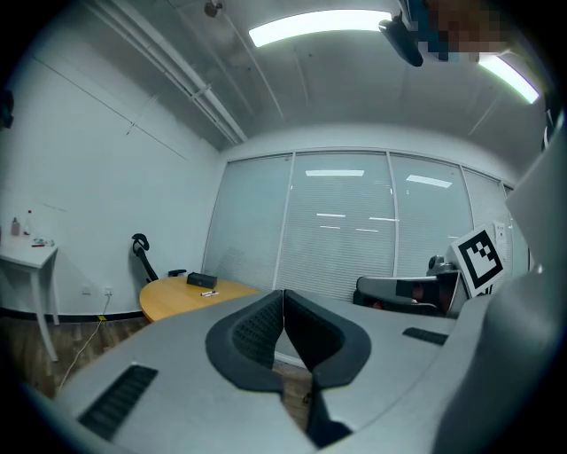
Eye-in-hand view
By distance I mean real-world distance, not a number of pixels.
est. distance the spot at pixel x=194, y=231 to the spot at pixel x=223, y=159 = 1.38 m
camera range to the spot at pixel x=391, y=203 = 1.21 m
the spot at pixel x=314, y=260 depth from viewpoint = 1.34 m
the spot at pixel x=391, y=203–the spot at pixel x=348, y=260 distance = 0.78 m
the spot at pixel x=290, y=273 z distance from camera = 1.39 m
lens-to-spot at pixel x=312, y=145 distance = 1.66 m
